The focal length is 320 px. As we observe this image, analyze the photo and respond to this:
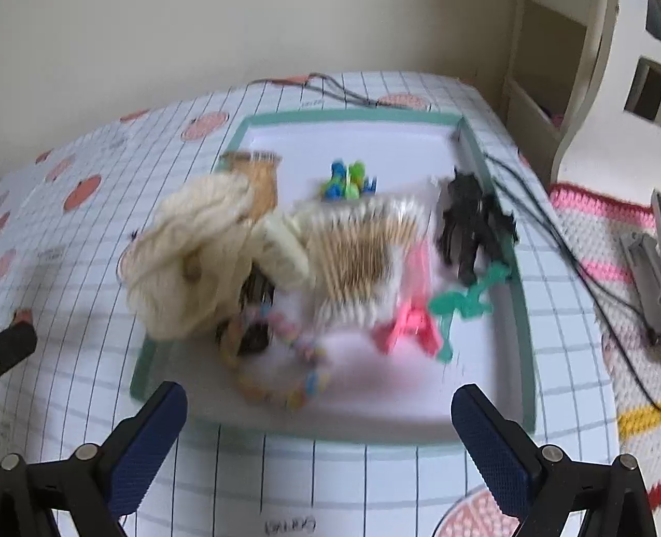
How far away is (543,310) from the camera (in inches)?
7.65

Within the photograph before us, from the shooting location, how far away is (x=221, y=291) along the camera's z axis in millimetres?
157

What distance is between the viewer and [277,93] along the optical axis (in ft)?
1.33

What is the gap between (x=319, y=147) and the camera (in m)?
0.30

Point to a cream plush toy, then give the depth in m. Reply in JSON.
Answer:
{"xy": [190, 257], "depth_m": 0.173}

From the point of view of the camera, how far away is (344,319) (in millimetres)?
165

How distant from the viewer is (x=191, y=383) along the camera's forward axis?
0.600 ft

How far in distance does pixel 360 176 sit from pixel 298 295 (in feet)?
0.31

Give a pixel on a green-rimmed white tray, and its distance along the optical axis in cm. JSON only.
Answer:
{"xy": [519, 310], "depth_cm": 16.9}

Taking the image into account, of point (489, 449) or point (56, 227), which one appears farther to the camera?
point (56, 227)

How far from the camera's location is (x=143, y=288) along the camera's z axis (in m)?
0.17

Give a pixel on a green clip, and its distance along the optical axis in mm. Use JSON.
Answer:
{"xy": [460, 304], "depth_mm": 164}

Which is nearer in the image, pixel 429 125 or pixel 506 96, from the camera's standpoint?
pixel 429 125

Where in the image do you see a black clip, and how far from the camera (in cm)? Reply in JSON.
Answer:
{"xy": [465, 225], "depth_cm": 21.0}

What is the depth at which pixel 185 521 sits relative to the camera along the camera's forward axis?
13.2cm

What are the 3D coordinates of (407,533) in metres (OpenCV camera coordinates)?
(0.045, 0.143, 0.126)

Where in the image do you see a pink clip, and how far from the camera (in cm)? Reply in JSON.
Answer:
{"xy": [406, 320], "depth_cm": 17.3}

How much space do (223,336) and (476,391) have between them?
5.22 inches

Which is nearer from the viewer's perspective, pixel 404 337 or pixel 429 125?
pixel 404 337

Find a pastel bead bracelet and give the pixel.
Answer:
(285, 381)

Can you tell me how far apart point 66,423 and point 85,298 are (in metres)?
0.12

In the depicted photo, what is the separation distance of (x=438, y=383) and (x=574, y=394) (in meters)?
0.10

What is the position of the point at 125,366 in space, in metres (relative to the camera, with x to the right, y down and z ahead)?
(-0.152, 0.071, 0.193)
